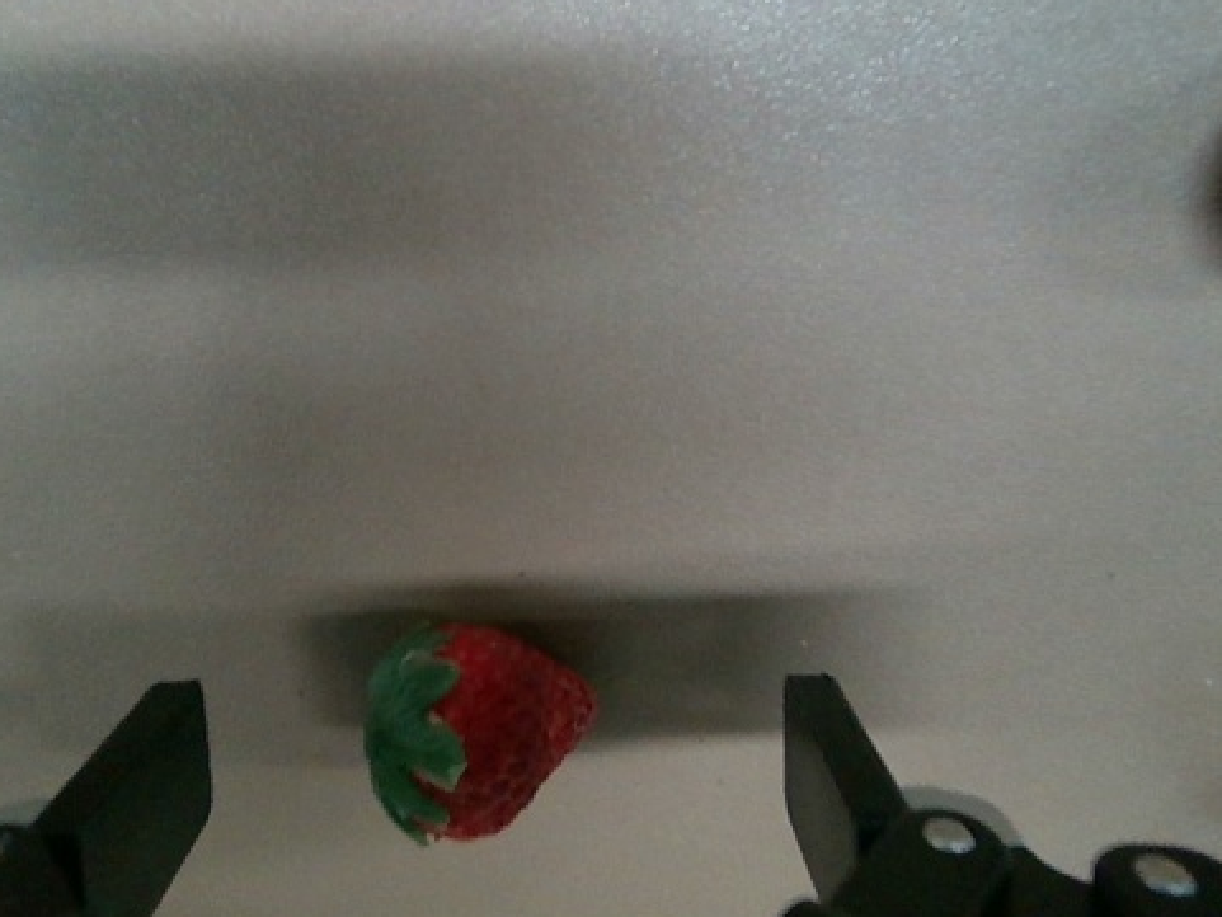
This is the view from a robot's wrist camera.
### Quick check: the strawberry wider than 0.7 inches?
yes

